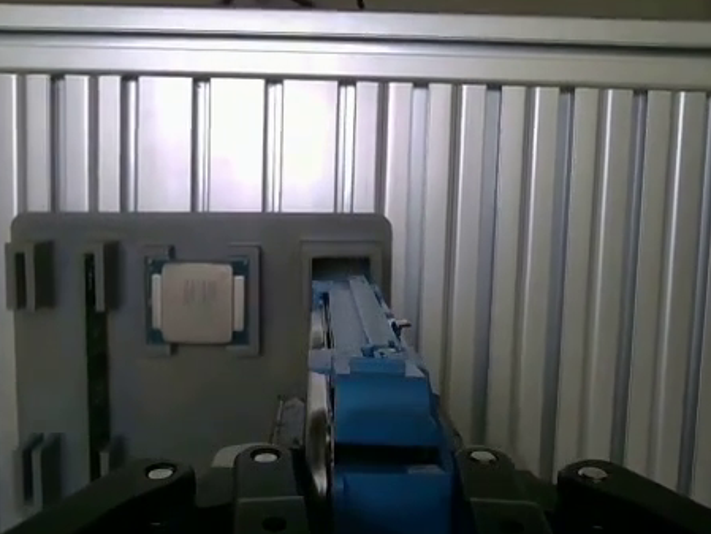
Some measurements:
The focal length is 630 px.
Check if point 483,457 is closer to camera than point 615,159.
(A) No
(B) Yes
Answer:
B
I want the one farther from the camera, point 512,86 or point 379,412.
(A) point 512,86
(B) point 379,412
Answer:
A
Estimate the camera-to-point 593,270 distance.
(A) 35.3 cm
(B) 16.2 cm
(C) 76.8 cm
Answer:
A
